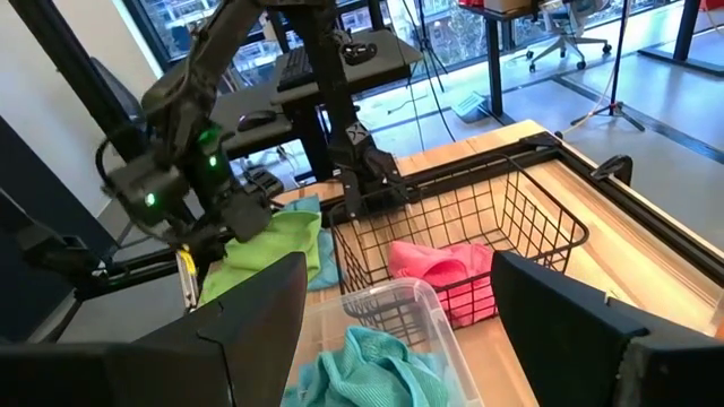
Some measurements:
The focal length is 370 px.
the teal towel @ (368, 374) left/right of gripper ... left
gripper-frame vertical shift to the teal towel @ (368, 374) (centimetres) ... down 20
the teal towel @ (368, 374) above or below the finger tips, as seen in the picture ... below
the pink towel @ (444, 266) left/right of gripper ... right
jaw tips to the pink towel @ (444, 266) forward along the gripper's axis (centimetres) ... 31
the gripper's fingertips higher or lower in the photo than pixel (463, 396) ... higher
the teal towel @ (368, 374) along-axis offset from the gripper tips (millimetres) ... 148
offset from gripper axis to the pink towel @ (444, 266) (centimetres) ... right 8 and down 18
